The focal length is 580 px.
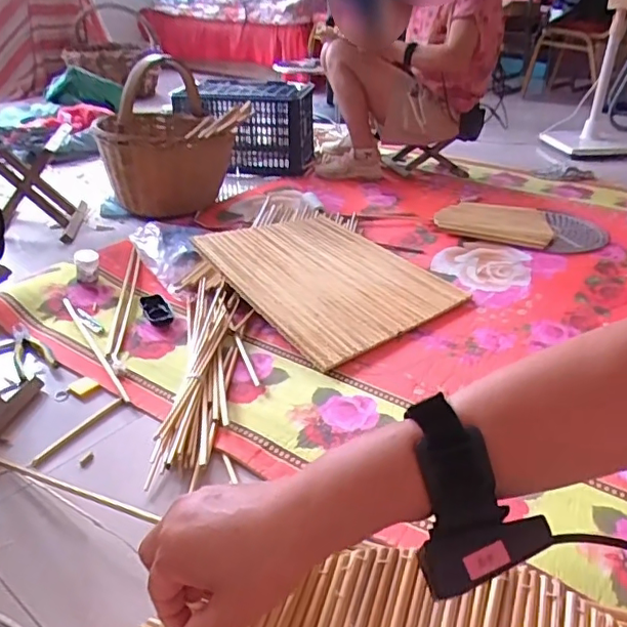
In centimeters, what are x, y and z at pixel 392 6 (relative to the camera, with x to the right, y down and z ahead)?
(23.5, -91.0, 171.3)

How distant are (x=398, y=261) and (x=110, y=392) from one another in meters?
0.711

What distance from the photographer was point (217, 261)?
1245 mm

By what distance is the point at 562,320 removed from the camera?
4.014 ft

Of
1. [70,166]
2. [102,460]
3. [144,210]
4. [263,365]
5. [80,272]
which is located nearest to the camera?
[102,460]

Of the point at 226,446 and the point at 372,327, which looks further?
the point at 372,327

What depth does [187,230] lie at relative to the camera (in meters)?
1.482

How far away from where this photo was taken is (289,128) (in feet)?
6.202

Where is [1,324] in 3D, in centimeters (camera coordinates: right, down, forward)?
(-63.2, 2.2, 117.0)

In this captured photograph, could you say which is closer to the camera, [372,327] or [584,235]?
[372,327]

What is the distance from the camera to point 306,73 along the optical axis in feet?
7.062

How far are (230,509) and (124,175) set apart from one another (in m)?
1.429

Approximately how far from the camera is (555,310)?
1.251m

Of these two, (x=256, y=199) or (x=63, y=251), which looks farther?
(x=256, y=199)

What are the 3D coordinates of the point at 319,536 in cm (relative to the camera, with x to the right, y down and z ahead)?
(0.3, 12.0, 31.1)

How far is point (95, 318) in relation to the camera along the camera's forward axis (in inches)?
47.86

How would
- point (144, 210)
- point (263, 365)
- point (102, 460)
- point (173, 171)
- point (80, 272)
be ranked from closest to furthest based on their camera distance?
point (102, 460) → point (263, 365) → point (80, 272) → point (173, 171) → point (144, 210)

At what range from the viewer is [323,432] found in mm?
929

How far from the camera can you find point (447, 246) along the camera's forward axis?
1509 millimetres

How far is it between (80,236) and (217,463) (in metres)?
0.979

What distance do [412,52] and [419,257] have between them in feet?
2.093

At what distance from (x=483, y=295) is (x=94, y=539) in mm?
915

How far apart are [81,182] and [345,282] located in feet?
3.882
